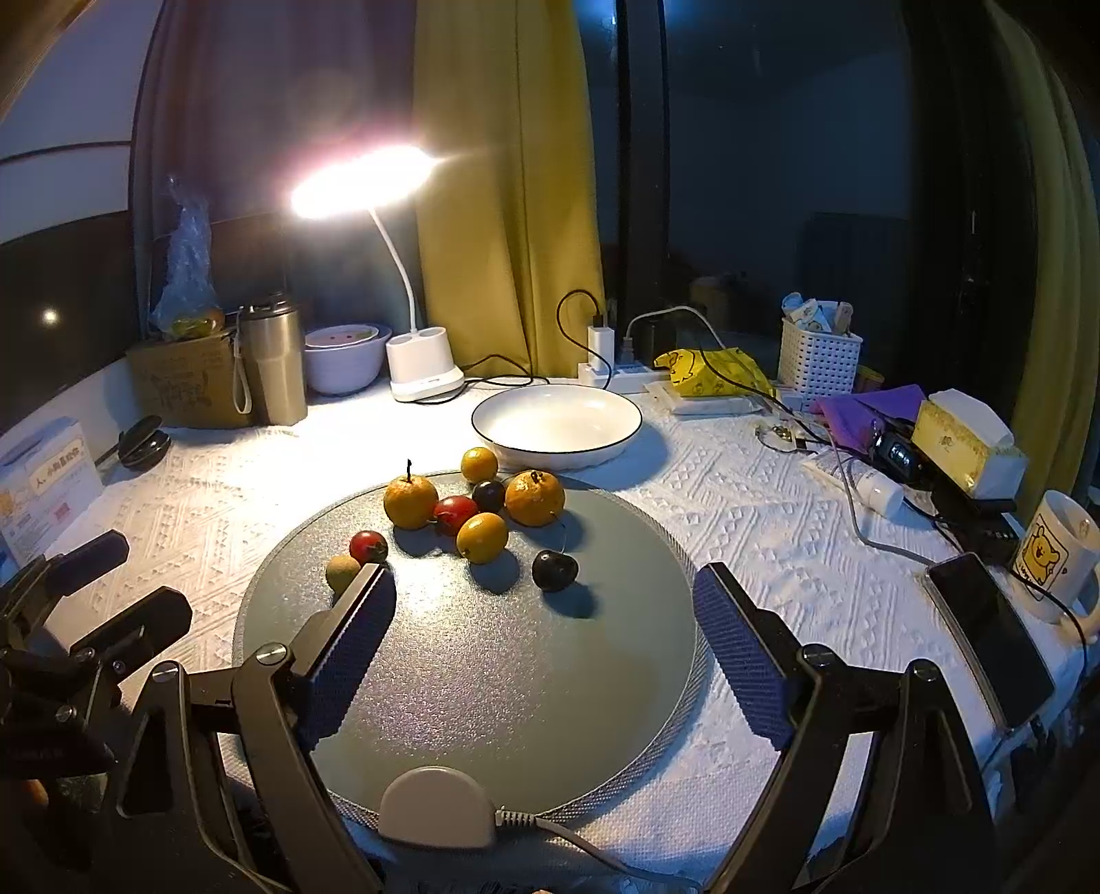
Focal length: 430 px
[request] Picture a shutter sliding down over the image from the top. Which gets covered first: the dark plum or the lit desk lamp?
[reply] the lit desk lamp
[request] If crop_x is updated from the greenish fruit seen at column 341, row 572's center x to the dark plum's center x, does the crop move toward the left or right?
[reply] right
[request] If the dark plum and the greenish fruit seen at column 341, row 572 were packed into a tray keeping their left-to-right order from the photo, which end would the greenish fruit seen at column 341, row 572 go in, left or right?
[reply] left
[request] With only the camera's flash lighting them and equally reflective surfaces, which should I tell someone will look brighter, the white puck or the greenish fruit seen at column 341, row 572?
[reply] the white puck
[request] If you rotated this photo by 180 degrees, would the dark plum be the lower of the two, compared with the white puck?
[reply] yes
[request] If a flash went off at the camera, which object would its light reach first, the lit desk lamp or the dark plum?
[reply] the dark plum
